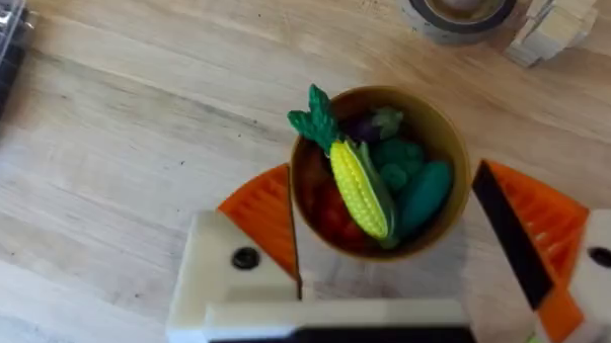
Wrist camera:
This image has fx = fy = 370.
depth from camera for the point at (x=556, y=148)
roughly 40.1 centimetres
Next, the distance between the wooden counter at pixel (x=128, y=122) and the bucket at pixel (x=446, y=126).
roughly 33.8 centimetres
What depth does the camera see the point at (x=207, y=126) at?
roughly 41.5 centimetres
